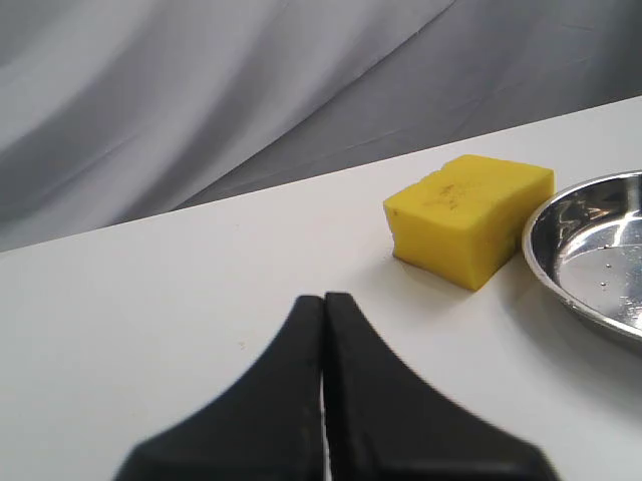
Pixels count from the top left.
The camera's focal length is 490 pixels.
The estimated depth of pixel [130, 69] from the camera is 101.8 cm.
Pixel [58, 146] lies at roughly 107.6 cm from the camera.
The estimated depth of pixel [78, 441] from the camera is 36.6 cm.
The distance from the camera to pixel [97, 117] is 105.7 cm.
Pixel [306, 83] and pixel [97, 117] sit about 45.1 cm from each other.
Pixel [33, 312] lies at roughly 54.7 cm from the camera.
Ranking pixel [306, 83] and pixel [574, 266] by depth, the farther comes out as pixel [306, 83].
